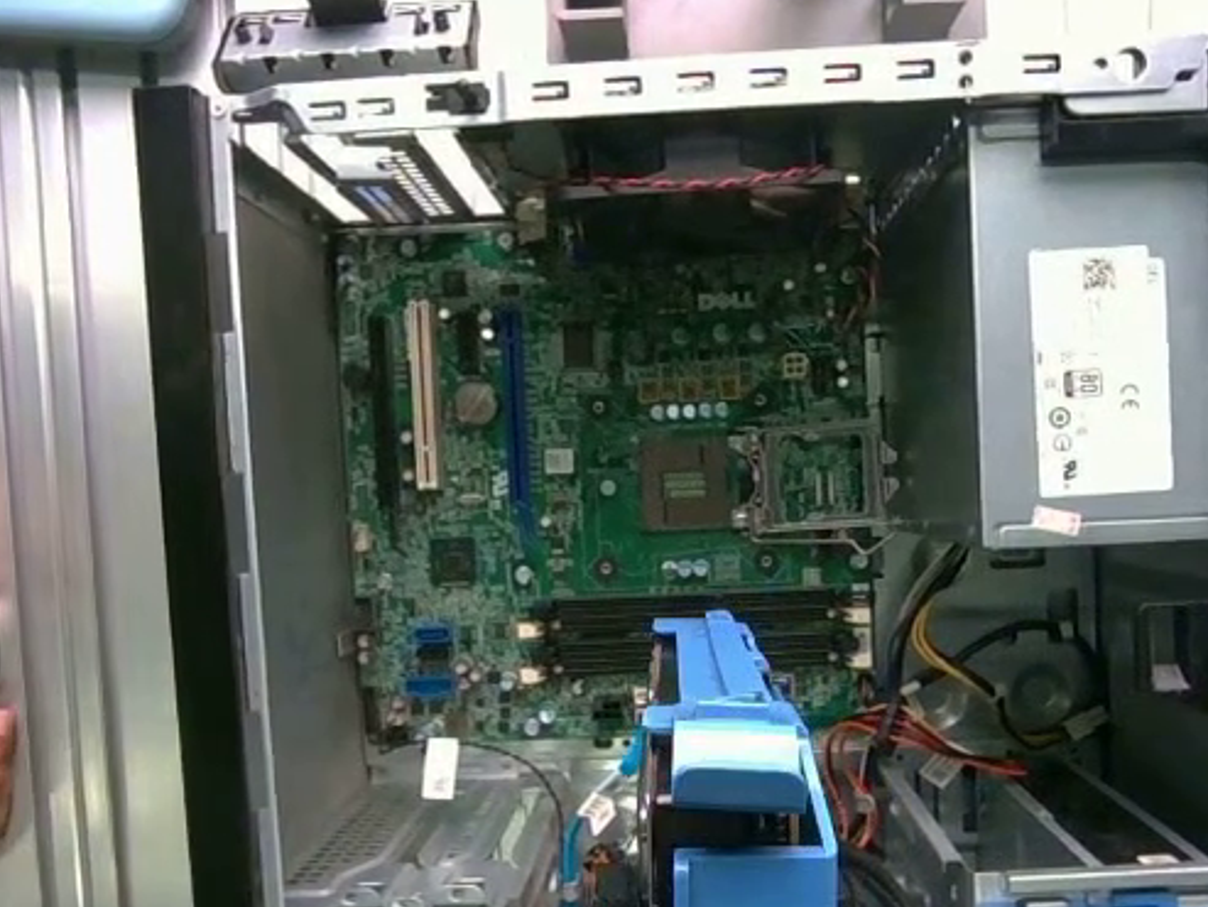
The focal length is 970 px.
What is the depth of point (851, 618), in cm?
43.8
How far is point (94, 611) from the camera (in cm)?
48.1
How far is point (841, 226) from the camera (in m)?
0.440
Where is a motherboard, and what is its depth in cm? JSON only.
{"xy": [599, 447], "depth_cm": 45.3}
